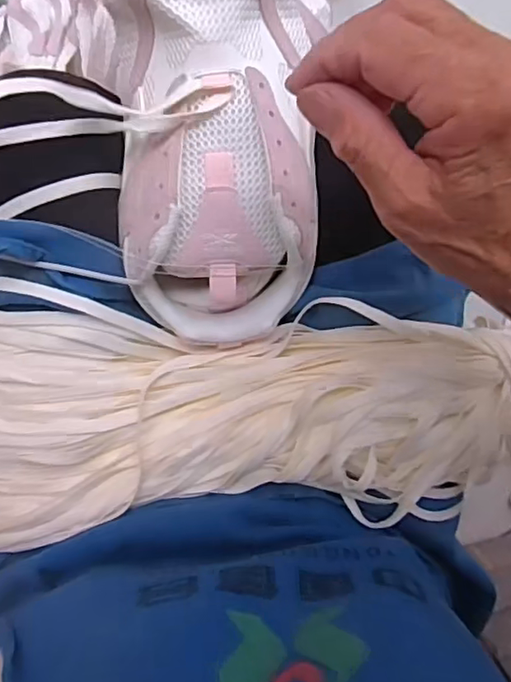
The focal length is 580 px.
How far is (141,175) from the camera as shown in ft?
1.072

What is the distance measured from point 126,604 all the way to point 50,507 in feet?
0.307

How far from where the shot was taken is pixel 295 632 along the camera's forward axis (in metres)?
0.276

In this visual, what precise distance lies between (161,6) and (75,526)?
0.997ft

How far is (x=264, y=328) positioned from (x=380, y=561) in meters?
0.148

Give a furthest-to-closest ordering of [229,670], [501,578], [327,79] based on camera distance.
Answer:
[501,578] → [229,670] → [327,79]

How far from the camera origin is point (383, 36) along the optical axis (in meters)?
0.188

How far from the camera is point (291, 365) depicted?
0.367m

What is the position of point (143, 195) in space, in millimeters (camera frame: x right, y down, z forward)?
(-64, -83, 326)

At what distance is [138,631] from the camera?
0.917ft

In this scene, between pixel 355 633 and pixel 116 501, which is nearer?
pixel 355 633

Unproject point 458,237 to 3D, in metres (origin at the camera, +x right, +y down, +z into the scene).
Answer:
(0.070, -0.036, 0.202)

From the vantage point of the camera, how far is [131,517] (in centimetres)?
36.1

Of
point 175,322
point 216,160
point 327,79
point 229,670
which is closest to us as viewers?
point 327,79

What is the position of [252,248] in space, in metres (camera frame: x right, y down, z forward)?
(-0.002, -0.054, 0.335)

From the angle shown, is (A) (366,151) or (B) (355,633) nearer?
(A) (366,151)

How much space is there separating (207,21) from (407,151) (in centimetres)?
16.2

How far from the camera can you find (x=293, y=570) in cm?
31.4

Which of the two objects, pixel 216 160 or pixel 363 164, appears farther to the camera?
pixel 216 160

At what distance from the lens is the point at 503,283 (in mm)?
207

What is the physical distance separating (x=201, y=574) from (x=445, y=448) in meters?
0.168

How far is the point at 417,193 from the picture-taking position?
0.201m
